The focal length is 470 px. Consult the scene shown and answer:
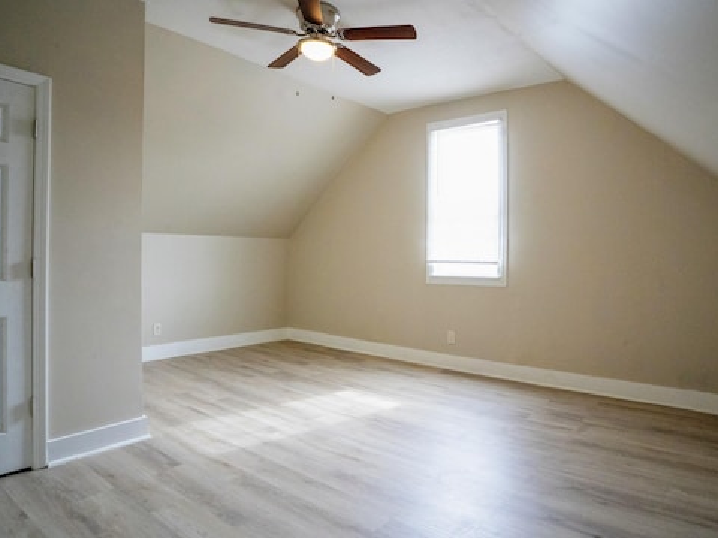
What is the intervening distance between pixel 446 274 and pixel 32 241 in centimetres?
368

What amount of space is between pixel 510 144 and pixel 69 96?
3.65m

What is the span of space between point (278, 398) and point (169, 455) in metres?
1.23

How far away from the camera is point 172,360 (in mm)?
5437

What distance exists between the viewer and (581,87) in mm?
3884

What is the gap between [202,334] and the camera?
5.94m

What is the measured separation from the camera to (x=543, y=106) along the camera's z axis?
437cm

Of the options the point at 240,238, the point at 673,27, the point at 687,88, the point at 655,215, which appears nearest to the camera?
the point at 673,27

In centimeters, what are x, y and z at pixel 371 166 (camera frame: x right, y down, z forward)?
(17, -127, 582)

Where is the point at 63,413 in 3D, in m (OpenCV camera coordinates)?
(-1.68, 0.83, 2.80)

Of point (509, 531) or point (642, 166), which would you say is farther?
point (642, 166)

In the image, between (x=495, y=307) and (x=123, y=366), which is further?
(x=495, y=307)

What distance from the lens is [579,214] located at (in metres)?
4.17

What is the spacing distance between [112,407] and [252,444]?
873 millimetres

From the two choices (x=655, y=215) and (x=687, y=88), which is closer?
(x=687, y=88)

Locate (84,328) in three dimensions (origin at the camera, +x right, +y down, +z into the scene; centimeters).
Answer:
(-159, 35, 285)

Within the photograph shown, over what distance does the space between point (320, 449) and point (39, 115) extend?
247 cm

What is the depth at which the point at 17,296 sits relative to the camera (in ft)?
8.65

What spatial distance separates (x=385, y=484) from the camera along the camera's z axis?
8.03 feet

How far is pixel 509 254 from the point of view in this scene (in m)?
4.61

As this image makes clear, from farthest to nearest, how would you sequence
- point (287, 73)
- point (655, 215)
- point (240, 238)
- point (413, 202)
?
point (240, 238) > point (413, 202) > point (287, 73) > point (655, 215)

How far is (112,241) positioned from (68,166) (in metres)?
0.48

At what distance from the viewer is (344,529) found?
6.70 ft
